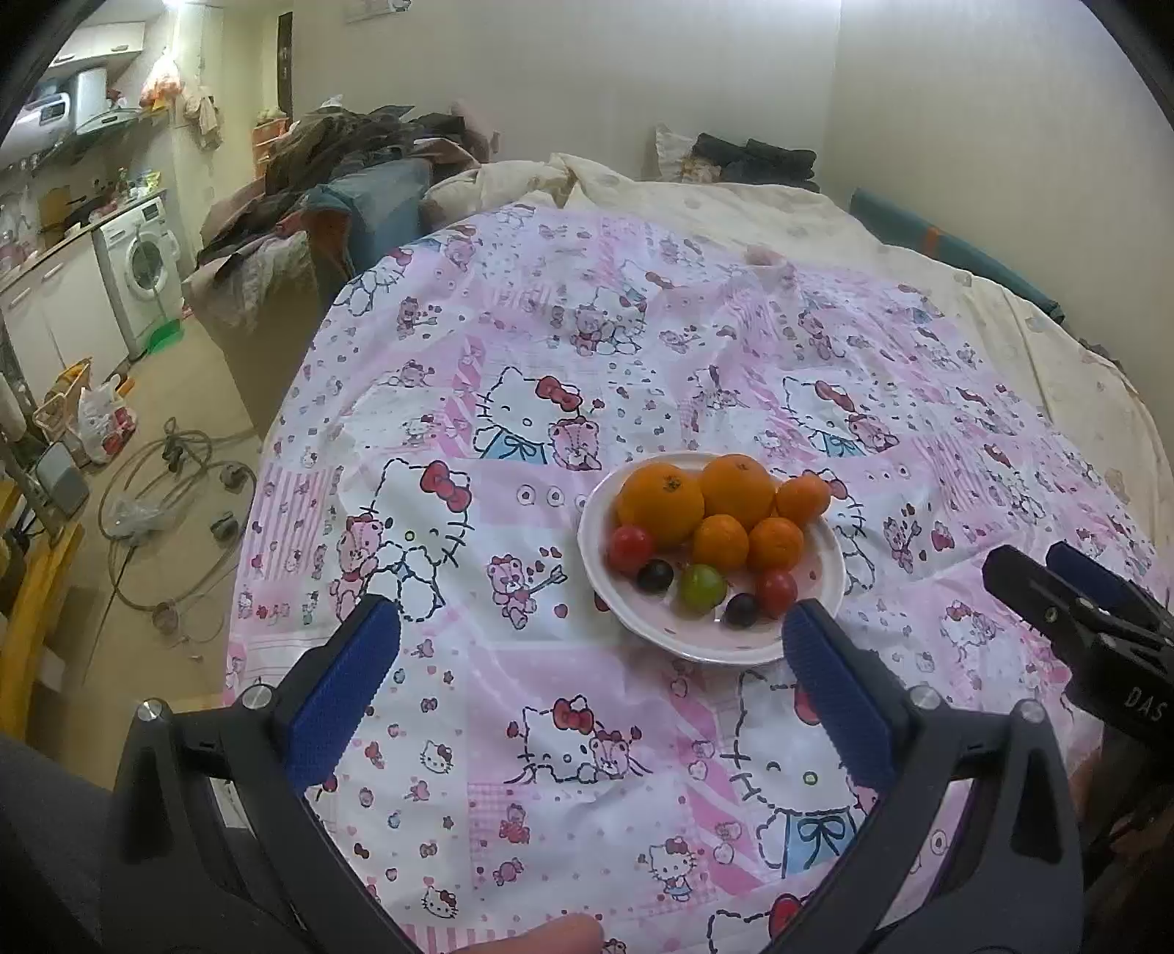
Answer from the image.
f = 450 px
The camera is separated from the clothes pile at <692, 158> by 128.9 cm.
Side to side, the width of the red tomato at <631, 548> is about 3.3 cm.
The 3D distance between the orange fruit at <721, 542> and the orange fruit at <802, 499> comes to 7.6 cm.
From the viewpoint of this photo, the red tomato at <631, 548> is 28.6 cm away.
